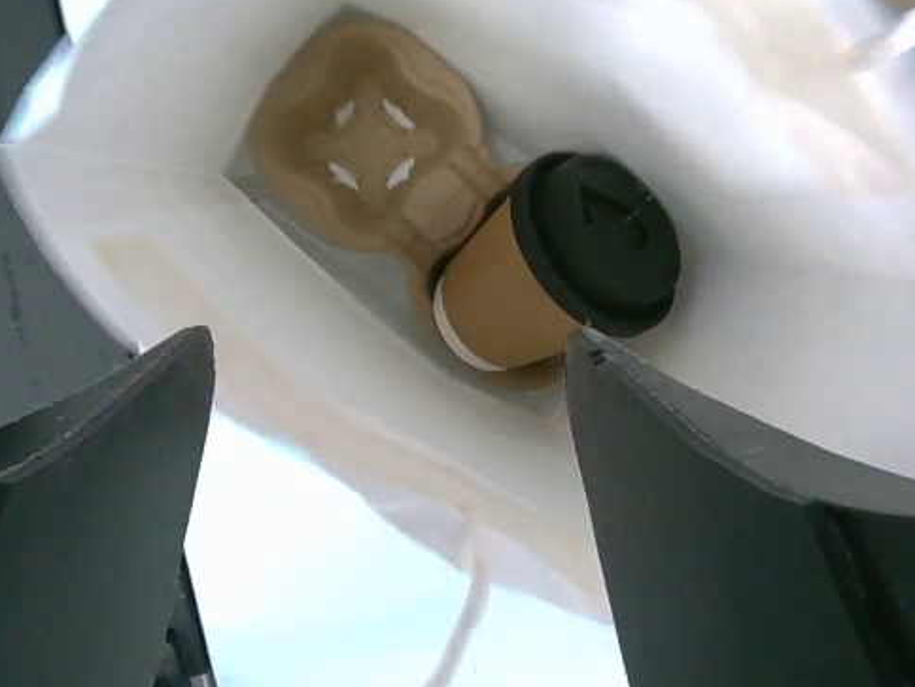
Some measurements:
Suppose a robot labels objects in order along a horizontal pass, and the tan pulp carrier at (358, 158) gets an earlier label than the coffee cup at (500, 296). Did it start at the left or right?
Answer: left
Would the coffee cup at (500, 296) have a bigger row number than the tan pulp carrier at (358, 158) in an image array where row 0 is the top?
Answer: yes
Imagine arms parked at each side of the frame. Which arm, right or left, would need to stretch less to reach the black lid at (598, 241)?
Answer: right
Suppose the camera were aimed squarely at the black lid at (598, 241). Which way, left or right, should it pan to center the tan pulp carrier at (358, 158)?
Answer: left
